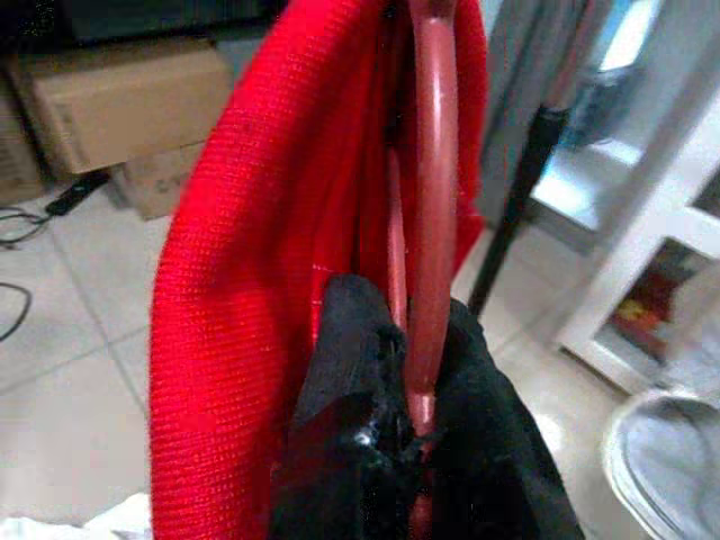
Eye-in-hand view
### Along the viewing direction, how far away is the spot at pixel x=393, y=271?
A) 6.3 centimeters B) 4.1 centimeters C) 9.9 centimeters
C

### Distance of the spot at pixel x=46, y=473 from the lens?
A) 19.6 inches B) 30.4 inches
B

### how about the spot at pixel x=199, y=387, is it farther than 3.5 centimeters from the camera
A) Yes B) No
A

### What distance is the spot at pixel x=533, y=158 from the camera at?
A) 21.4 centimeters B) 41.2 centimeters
B

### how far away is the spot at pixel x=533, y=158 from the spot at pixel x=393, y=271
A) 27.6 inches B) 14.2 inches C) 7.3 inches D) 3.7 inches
B

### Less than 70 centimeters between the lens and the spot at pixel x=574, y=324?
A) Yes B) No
B

